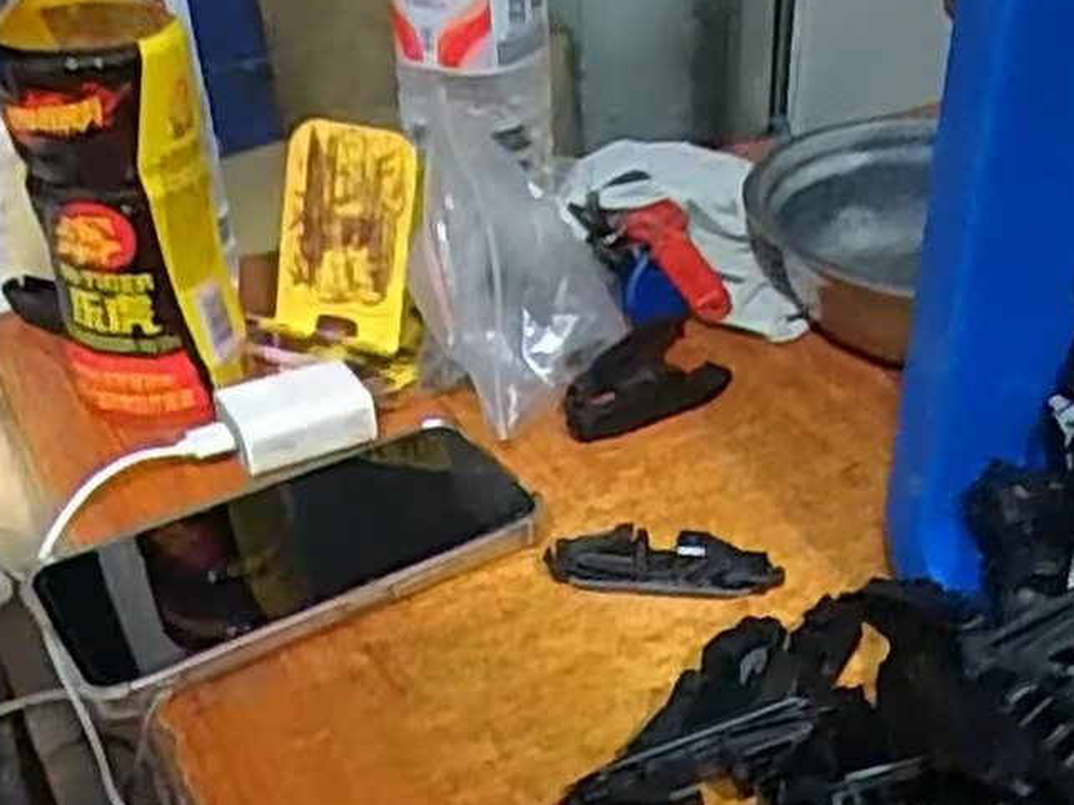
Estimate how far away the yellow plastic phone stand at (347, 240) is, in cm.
55.4
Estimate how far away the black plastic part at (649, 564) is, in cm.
46.3
